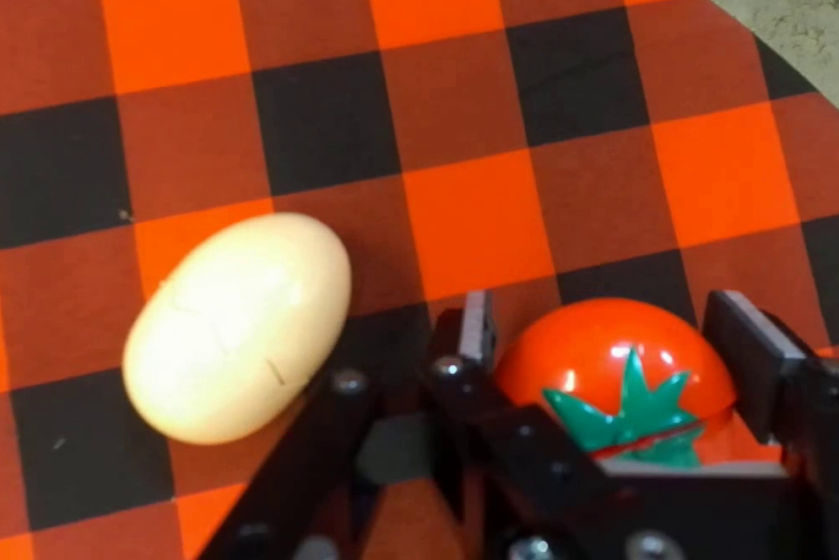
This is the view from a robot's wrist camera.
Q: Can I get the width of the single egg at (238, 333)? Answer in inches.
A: 1.8
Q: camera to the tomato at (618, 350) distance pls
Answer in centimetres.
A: 14.1
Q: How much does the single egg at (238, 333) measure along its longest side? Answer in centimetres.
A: 6.5
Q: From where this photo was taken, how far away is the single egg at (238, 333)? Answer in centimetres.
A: 15.0
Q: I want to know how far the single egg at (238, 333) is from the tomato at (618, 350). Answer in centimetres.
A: 9.1
